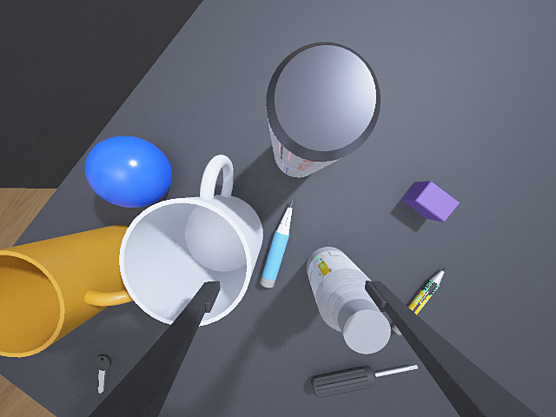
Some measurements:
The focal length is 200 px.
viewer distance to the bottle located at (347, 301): 14 cm
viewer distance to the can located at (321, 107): 9 cm
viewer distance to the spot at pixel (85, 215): 23 cm
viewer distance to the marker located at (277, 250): 22 cm
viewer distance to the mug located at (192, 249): 23 cm
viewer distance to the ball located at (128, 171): 16 cm
